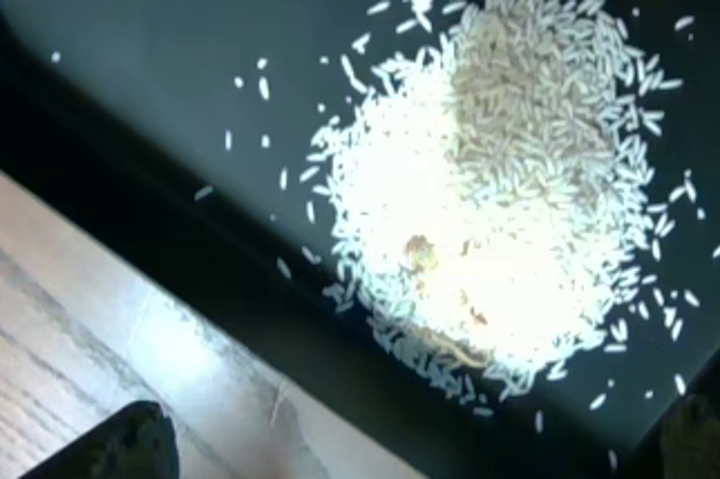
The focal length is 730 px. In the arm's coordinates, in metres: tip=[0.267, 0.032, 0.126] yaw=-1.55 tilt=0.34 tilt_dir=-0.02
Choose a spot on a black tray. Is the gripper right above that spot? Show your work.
Black tray: at (63, 30)
Going straight down, the gripper lands at: (406, 240)
Offset right in the image ~ -0.107 m
Offset up in the image ~ 0.064 m
Image right, in the arm's axes = (cos(yaw), sin(yaw)) = (cos(-1.55), sin(-1.55)) = (0.021, -1.000)
Image up, in the arm's axes = (-sin(yaw), cos(yaw)) = (1.000, 0.021)
Move = offset right * image right + offset up * image up = -0.107 * (0.021, -1.000) + 0.064 * (1.000, 0.021) = (0.062, 0.108) m
Goal = tip + move = (0.267, 0.032) + (0.062, 0.108) = (0.329, 0.140) m
Length of the move = sqrt(0.062**2 + 0.108**2) = 0.125 m
Lined up (within 0.02 m)? 0.125 >= 0.02, so no
